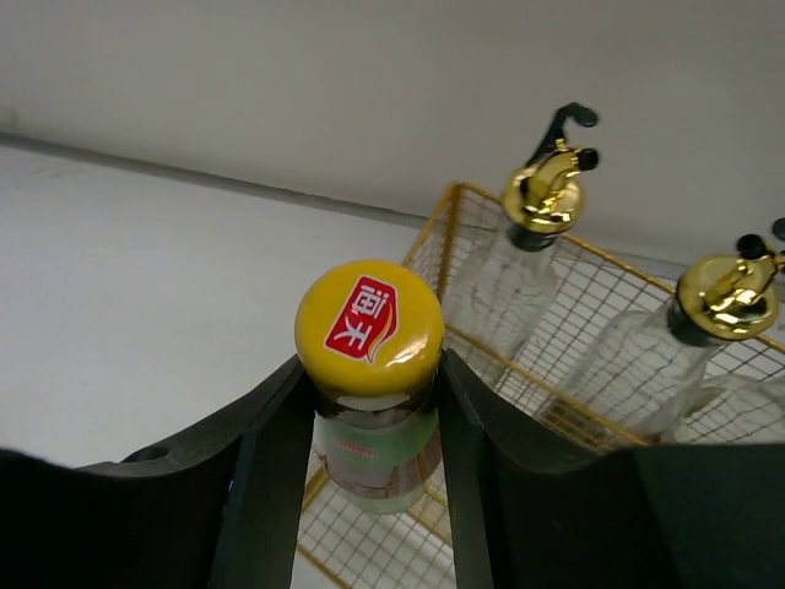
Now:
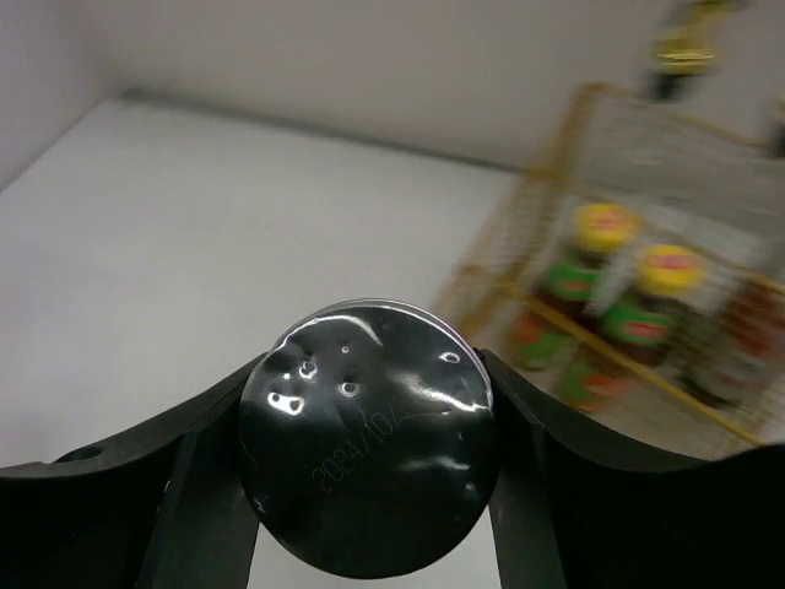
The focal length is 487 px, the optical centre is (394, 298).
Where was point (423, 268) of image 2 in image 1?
hidden
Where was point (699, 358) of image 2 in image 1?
hidden
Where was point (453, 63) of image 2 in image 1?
[323, 115]
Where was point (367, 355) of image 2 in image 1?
moved
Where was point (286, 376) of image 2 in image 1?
moved
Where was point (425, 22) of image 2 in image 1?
[283, 73]
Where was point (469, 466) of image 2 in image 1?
moved
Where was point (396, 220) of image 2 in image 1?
[273, 298]
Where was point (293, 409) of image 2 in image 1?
moved
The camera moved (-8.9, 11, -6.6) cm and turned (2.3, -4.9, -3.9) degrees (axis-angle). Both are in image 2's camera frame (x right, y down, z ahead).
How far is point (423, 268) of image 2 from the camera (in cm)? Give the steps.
In image 1: hidden, so can't triangulate
Depth ≈ 55.9 cm
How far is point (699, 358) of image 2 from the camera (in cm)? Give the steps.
In image 1: hidden, so can't triangulate
Depth ≈ 40.8 cm
